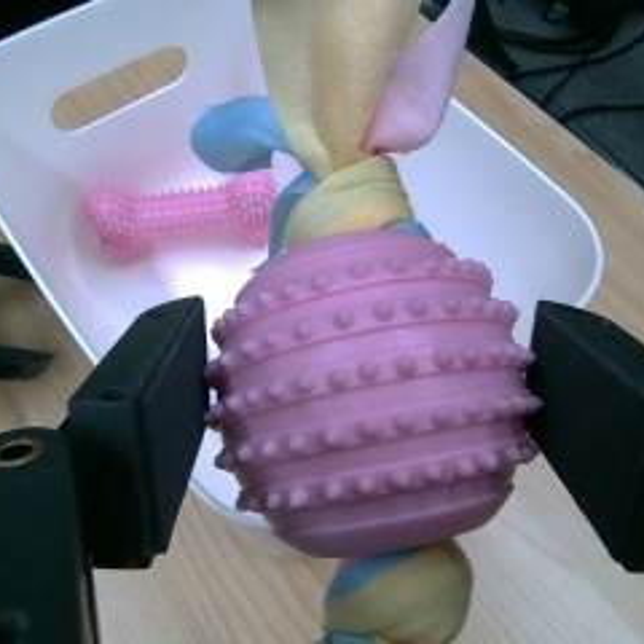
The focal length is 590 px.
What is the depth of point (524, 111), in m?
0.459
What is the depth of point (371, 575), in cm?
8.2
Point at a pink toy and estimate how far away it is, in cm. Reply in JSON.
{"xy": [366, 414], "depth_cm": 7.6}
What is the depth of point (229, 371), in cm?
8.7
